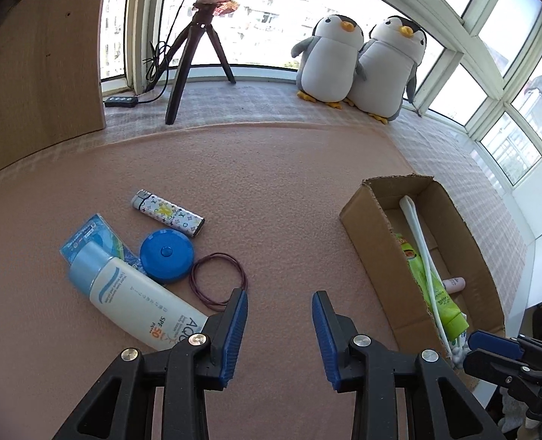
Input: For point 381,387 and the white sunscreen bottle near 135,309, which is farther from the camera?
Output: The white sunscreen bottle near 135,309 is deeper.
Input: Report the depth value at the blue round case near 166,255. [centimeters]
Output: It's 18.3 centimeters away.
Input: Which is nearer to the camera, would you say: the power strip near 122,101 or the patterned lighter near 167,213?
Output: The patterned lighter is the nearer one.
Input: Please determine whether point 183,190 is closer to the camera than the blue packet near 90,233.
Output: no
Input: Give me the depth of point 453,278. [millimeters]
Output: I'd say 261 millimeters.
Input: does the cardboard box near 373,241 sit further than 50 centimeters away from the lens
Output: no
